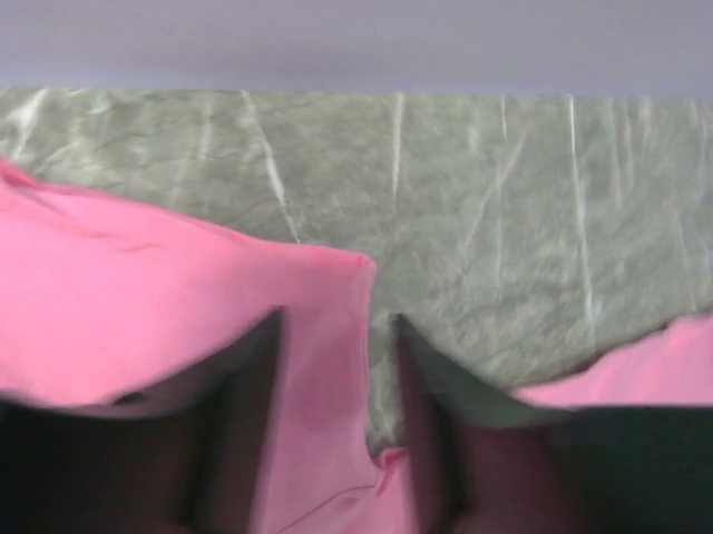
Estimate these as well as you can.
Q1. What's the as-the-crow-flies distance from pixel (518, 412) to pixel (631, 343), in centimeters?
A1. ~28.2 centimeters

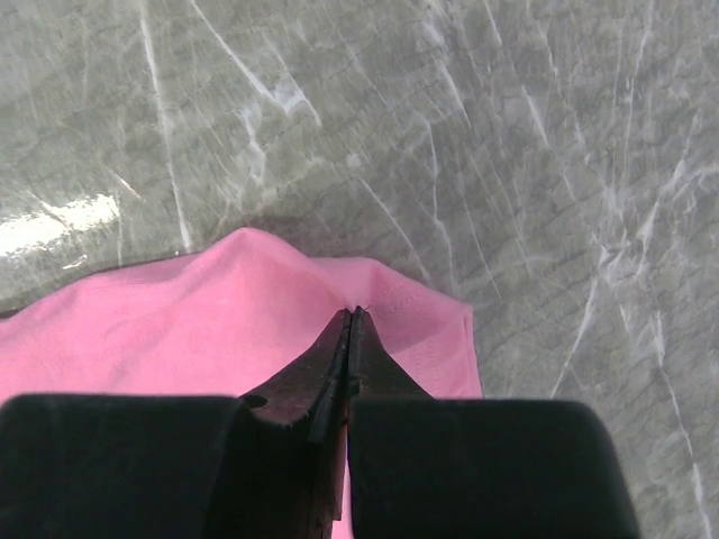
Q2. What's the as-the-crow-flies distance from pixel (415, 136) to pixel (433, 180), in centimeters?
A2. ~1.8 centimeters

